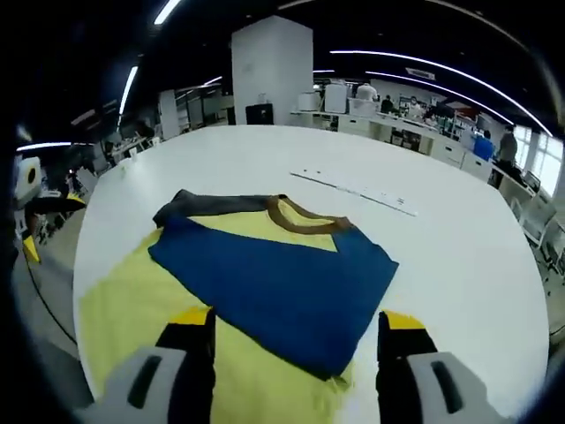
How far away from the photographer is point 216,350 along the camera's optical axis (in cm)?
13.3

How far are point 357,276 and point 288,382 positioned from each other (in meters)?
0.132

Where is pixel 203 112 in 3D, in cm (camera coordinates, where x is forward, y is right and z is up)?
(481.4, -294.5, 375.1)

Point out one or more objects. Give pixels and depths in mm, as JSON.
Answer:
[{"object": "thin white strip", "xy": [353, 188], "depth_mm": 368}]

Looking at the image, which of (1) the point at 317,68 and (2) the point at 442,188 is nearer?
(2) the point at 442,188

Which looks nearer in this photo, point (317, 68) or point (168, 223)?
point (168, 223)

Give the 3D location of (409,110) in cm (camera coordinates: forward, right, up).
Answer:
(380.6, 335.1, 330.4)

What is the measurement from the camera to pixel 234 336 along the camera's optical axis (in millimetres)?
146

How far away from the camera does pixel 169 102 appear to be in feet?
13.223

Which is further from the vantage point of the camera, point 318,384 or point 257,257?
point 257,257

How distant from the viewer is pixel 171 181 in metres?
0.455

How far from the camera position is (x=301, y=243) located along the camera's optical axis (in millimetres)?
241

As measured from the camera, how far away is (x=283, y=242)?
0.243 metres

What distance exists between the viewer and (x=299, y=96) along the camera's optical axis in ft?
6.868

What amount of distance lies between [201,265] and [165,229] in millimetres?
116

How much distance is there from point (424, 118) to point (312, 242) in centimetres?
597.7

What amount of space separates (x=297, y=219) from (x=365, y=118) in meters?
2.080

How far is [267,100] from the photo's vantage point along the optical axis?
2291mm
